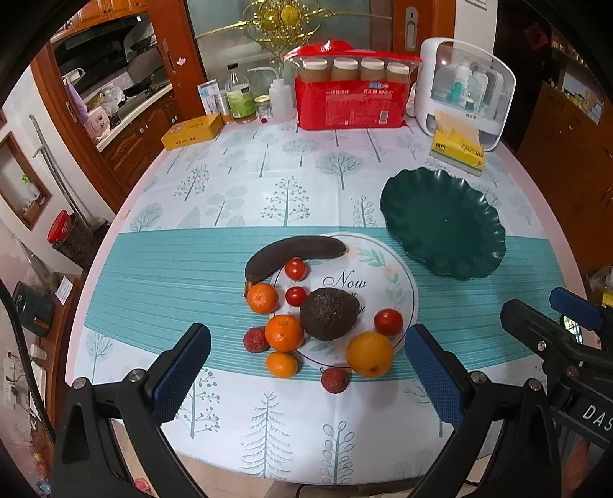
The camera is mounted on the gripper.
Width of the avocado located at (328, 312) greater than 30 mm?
yep
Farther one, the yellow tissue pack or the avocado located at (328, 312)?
I think the yellow tissue pack.
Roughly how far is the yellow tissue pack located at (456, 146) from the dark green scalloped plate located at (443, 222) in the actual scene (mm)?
My estimate is 221 mm.
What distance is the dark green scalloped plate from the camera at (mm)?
I'd say 347 mm.
